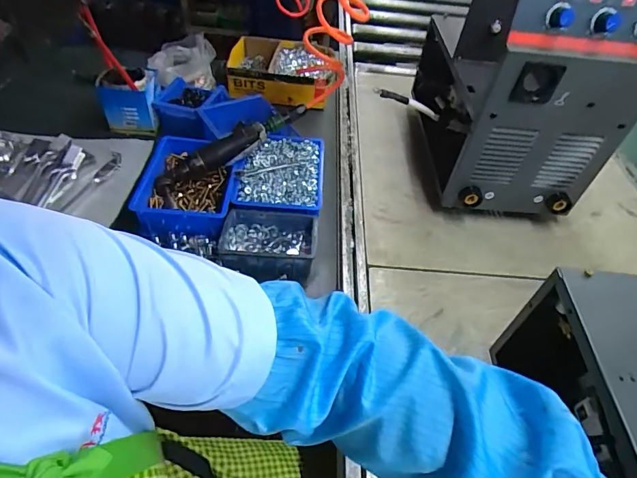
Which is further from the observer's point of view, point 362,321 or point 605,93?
point 605,93

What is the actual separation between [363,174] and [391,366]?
59.8cm

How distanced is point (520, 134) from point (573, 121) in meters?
0.076

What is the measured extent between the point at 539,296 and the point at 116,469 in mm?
428

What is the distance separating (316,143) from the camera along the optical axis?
0.779 meters

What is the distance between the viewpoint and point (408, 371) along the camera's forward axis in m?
0.273

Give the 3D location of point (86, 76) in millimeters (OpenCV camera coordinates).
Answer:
(-599, -420, 1052)

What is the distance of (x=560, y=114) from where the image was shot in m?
0.609

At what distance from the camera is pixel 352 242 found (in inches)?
28.92

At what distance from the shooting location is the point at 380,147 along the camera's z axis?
2.963 feet

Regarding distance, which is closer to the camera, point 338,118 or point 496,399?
point 496,399

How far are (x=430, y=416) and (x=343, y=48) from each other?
1187mm

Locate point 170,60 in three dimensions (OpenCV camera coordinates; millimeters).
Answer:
(-381, -460, 1052)

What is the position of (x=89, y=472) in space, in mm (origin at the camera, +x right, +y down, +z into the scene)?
(-111, 113, 197)

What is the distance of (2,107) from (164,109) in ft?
2.508

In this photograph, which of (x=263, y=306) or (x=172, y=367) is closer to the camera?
(x=172, y=367)

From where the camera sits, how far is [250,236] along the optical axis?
66.7cm

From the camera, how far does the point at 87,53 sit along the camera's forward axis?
101.5 centimetres

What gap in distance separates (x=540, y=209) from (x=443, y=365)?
60.2 cm

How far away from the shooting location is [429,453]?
261 mm

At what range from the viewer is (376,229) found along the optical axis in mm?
747

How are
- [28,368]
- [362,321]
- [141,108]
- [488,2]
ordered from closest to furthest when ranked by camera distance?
[28,368] → [362,321] → [488,2] → [141,108]

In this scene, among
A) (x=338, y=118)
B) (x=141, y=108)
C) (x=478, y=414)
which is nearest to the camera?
(x=478, y=414)
